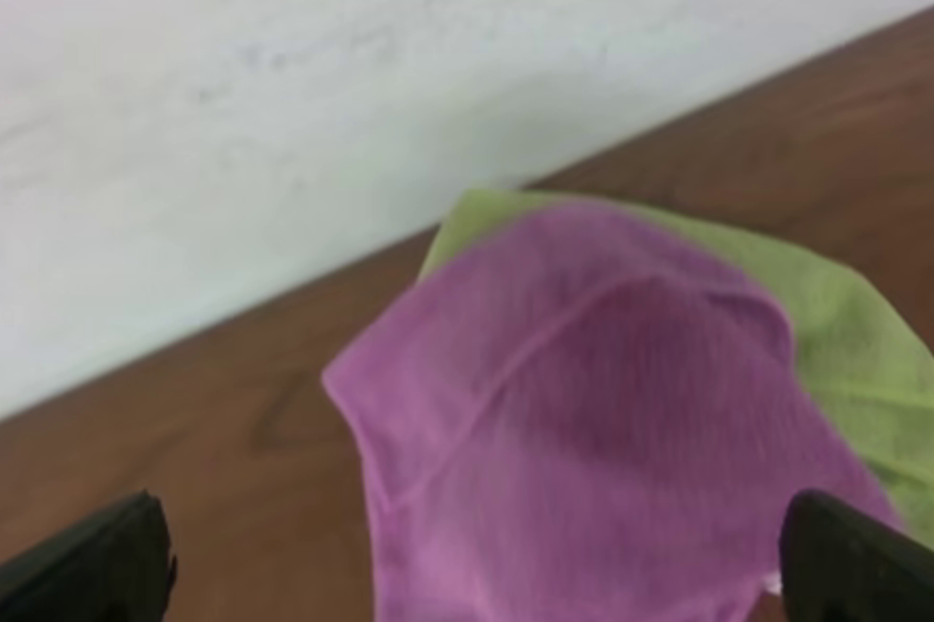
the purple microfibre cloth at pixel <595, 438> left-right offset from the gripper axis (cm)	5.0 right
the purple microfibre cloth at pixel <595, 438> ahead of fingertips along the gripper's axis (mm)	151
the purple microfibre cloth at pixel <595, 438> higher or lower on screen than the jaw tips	higher
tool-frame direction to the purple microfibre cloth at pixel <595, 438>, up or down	down
